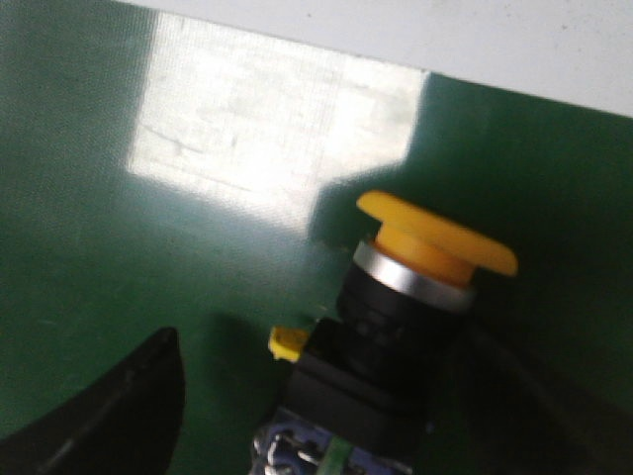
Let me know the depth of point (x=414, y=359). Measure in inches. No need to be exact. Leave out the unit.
4
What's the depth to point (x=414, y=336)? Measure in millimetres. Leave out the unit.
104
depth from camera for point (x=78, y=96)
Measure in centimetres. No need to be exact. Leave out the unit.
15
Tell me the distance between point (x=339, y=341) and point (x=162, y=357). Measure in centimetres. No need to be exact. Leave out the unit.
4
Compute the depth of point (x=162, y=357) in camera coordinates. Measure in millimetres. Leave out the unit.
101
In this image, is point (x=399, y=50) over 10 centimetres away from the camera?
yes
